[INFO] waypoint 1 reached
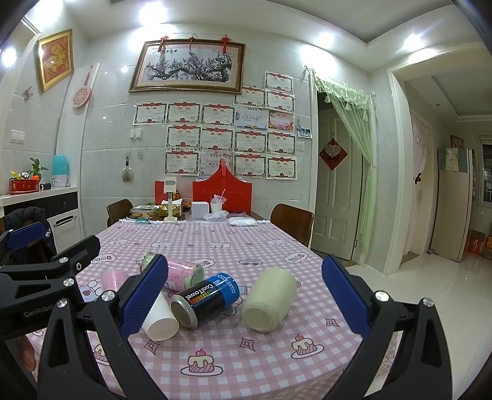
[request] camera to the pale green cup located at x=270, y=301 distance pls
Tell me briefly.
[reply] Roughly 0.26 m.
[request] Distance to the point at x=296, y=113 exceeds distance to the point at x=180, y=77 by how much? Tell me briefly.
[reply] Roughly 0.28 m.
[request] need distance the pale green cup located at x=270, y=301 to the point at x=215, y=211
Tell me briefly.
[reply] 0.90 m or so.
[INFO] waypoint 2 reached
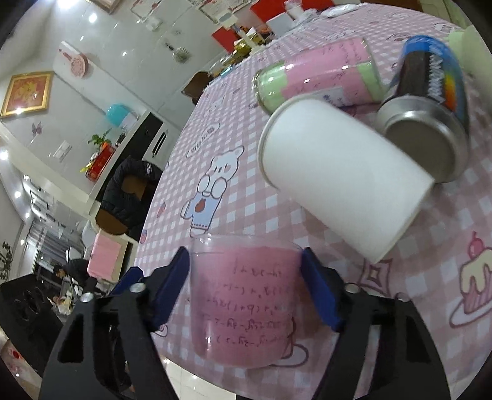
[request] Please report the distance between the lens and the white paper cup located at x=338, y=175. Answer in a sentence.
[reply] The camera is 0.08 m from the white paper cup located at x=338, y=175.
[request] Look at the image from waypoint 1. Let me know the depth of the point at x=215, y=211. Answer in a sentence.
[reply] The point at x=215, y=211 sits about 1.12 m away.
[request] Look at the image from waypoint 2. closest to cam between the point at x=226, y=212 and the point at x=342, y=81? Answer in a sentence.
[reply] The nearer one is the point at x=342, y=81.
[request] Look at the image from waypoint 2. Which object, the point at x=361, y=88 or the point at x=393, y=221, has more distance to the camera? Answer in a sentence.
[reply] My answer is the point at x=361, y=88.
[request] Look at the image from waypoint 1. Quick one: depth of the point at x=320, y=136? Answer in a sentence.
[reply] That's 2.43 m.
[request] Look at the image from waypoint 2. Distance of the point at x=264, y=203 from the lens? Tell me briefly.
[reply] About 0.18 m from the camera.
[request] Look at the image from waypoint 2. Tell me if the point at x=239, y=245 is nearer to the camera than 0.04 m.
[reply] No.
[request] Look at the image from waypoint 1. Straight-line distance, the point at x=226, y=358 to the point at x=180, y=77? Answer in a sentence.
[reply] It's about 1.75 m.
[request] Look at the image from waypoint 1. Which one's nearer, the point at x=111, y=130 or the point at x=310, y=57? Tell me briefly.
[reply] Looks like the point at x=111, y=130.
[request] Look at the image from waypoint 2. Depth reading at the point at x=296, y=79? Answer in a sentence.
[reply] The point at x=296, y=79 sits about 0.15 m away.
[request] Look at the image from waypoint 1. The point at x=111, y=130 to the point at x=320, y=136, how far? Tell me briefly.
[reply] Estimated: 2.47 m.
